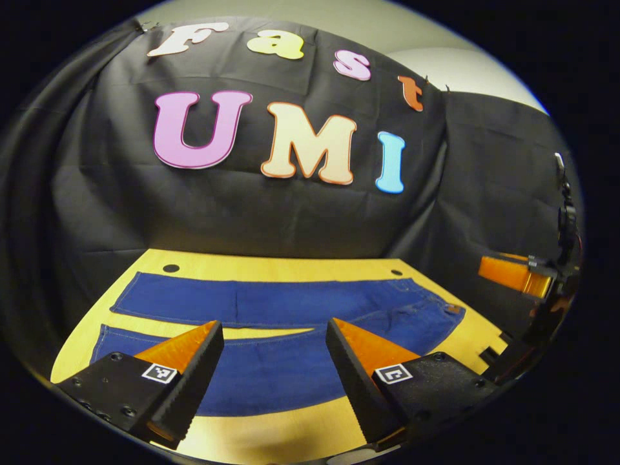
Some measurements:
nearer of the jeans at 278,366 and the waist at 443,316 ... The jeans
measured depth of pixel 124,157 ... 38.9 cm
the wooden table at 252,265 z distance from camera ... 64.0 cm
pixel 396,326 camera distance ... 41.9 cm
pixel 433,319 range from camera ... 43.9 cm
est. distance the waist at 443,316 to the wooden table at 252,265 ... 61.8 cm
